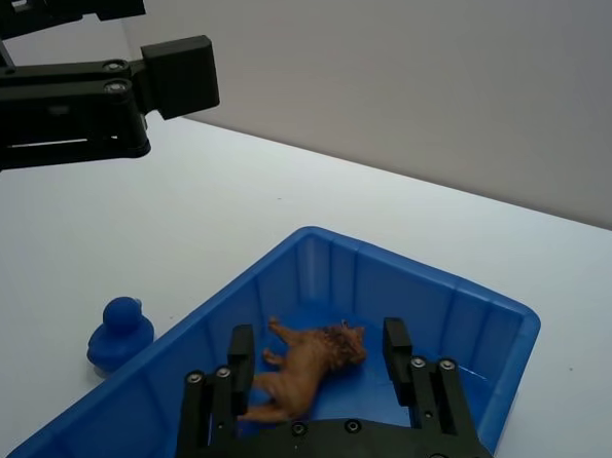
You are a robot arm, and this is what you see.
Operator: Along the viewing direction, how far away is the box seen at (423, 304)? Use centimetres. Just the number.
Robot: 28.4
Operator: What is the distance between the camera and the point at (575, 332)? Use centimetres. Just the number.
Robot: 31.8
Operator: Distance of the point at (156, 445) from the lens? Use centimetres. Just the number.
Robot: 24.6
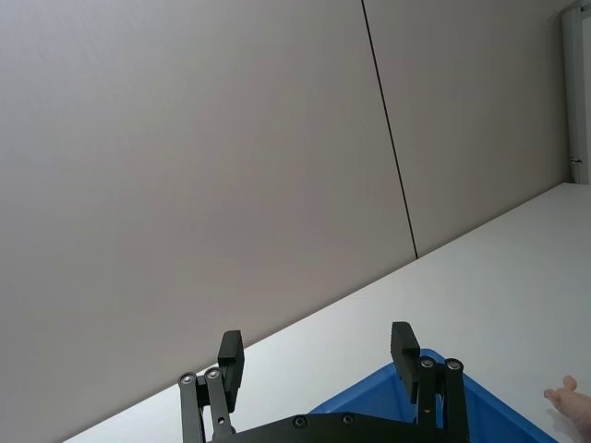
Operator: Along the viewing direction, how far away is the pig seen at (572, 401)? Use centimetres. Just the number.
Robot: 30.4
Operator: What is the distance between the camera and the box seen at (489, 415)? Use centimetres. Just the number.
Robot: 29.6
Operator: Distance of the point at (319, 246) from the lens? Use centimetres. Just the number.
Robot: 59.8
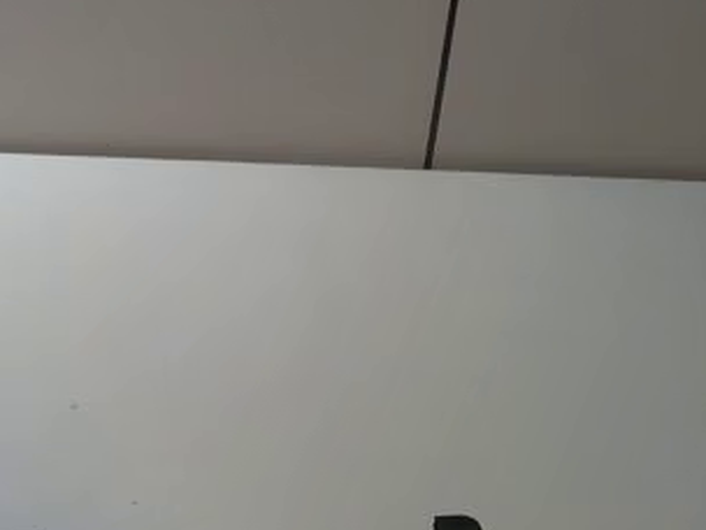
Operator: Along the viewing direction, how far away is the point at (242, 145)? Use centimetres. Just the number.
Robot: 53.2
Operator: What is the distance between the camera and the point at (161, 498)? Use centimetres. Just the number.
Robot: 31.6
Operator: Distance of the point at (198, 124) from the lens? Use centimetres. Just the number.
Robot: 52.3
